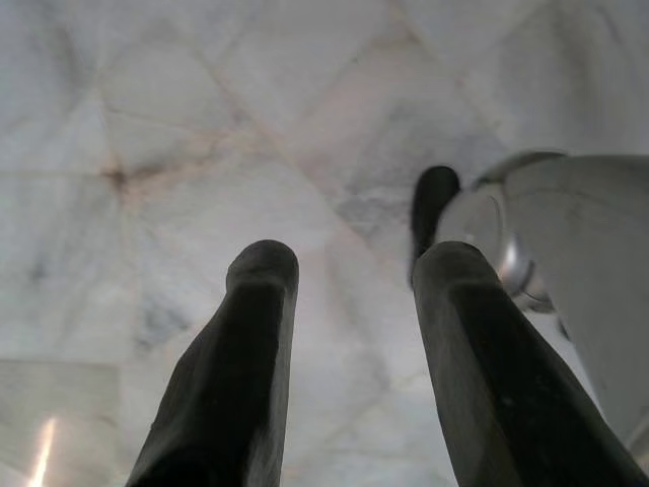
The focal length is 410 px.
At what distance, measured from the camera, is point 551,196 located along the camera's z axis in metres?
0.194

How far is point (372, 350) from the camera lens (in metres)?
0.636

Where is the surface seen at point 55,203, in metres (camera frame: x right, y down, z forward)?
(-0.412, -0.061, 0.627)

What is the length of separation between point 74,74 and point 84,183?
6.11 inches

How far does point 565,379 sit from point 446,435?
28 mm

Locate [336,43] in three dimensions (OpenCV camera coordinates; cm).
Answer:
(1.4, -27.6, 56.8)

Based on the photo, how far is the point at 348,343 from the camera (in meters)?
0.636

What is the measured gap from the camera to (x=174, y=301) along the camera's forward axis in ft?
2.100

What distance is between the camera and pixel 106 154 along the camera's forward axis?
0.609m

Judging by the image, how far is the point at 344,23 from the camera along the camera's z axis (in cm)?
56.4

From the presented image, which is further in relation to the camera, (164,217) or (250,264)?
(164,217)

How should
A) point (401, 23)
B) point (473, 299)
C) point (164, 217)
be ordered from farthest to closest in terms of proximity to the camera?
point (164, 217)
point (401, 23)
point (473, 299)

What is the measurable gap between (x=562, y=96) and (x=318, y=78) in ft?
1.109

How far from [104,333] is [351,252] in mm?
413

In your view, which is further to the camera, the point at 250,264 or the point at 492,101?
the point at 492,101

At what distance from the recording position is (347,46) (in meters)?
0.568

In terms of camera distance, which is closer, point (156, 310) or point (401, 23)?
point (401, 23)

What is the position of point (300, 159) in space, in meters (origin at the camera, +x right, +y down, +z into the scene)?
(-0.037, -0.120, 0.595)

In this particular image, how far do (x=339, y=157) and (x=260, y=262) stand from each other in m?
0.519

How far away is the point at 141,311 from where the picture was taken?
64.7cm

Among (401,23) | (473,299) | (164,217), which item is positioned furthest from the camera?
(164,217)

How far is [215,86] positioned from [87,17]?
0.667ft

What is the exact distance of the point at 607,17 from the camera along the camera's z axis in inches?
21.70
